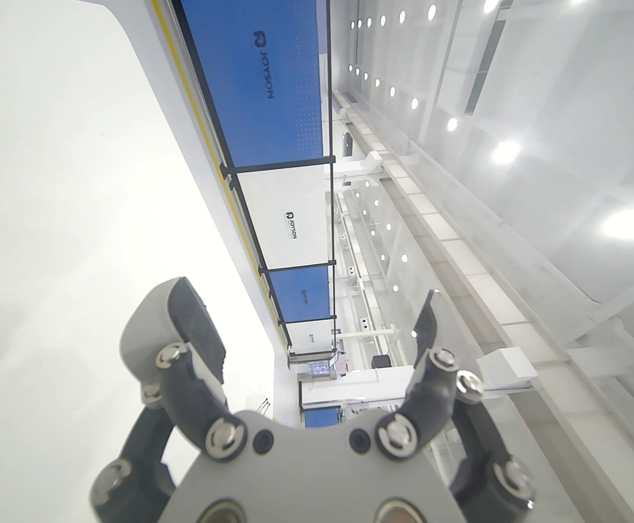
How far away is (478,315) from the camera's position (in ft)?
11.710

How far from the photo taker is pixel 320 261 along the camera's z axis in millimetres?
2716

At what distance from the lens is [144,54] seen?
1239 mm

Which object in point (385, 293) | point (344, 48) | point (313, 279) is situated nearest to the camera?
point (313, 279)

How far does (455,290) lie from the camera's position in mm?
3992

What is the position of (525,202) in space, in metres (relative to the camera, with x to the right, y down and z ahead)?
(2.675, -0.769, 3.086)

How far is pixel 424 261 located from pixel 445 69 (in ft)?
10.982

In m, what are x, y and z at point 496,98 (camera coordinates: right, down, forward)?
(2.491, -2.275, 3.370)

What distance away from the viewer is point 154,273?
30.6 cm

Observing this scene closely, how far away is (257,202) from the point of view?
2.250 meters

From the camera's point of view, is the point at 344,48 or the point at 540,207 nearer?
the point at 540,207

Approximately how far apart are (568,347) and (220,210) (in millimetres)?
4078

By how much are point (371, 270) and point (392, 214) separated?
5.193ft

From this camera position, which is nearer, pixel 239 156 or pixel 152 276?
pixel 152 276

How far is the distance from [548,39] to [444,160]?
2.028m

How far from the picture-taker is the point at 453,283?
4.058 meters

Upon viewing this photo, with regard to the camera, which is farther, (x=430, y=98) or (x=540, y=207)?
(x=430, y=98)

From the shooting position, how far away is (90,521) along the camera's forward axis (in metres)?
0.162

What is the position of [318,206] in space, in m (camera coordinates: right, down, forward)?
(0.015, -0.520, 2.279)

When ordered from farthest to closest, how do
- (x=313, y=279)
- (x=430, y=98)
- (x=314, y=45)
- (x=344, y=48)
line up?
(x=344, y=48) > (x=430, y=98) > (x=313, y=279) > (x=314, y=45)

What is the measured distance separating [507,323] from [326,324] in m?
2.382

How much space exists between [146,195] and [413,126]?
19.925ft

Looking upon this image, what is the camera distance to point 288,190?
7.199 ft
